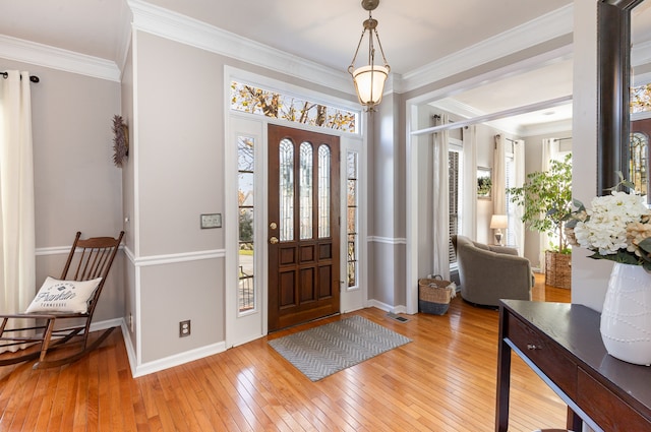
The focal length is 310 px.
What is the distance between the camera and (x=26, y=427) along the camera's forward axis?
1836mm

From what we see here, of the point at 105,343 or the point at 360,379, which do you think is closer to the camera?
the point at 360,379

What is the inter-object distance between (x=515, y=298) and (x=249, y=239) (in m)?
3.24

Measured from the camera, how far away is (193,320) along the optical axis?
2.67 m

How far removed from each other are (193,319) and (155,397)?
2.14ft

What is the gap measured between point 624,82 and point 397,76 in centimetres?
272

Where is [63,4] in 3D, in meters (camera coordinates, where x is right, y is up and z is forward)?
(-1.99, 1.61, 2.35)

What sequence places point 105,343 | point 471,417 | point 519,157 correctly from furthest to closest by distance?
point 519,157 > point 105,343 > point 471,417

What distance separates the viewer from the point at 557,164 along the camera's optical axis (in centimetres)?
503

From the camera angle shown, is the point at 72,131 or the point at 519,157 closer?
the point at 72,131

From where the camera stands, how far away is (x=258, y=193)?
120 inches

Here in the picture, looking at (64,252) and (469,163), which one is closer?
(64,252)

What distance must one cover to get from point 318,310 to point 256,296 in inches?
32.9

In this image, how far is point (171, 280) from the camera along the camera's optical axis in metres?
2.55

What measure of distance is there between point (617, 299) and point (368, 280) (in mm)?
3103

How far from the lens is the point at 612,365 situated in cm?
91

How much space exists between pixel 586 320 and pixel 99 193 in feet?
13.3

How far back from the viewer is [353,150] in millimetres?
3832

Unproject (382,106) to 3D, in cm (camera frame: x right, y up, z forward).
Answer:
(71, 136, 383)

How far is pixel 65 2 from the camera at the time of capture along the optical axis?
2.32 metres

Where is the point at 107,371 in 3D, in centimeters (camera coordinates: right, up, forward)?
(-174, -124, 246)

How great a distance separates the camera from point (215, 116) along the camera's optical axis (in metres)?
2.75

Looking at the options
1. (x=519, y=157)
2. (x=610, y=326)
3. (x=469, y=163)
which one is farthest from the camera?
(x=519, y=157)
